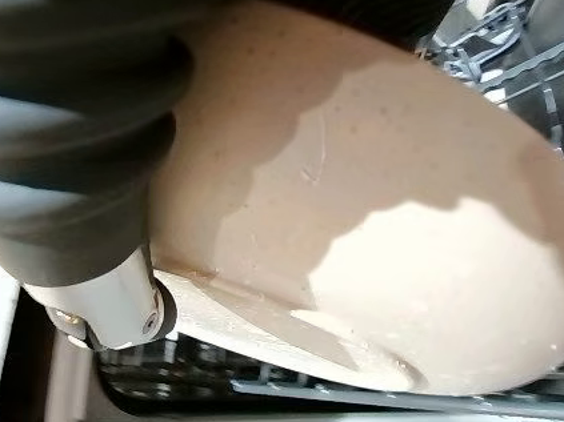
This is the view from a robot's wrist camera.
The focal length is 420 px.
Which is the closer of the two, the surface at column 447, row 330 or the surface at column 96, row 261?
the surface at column 96, row 261
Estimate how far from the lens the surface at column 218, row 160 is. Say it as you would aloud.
ten centimetres
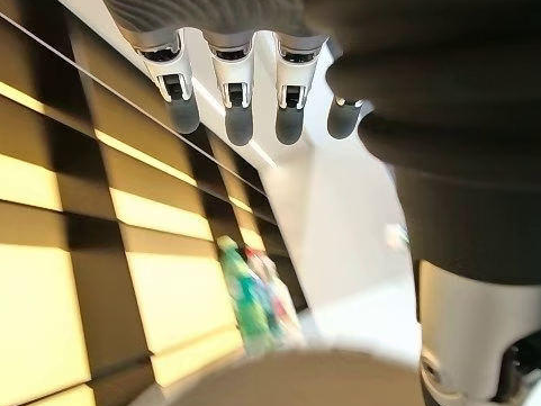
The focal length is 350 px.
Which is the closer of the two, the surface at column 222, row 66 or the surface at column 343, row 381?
the surface at column 222, row 66
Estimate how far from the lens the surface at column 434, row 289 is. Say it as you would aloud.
eight centimetres
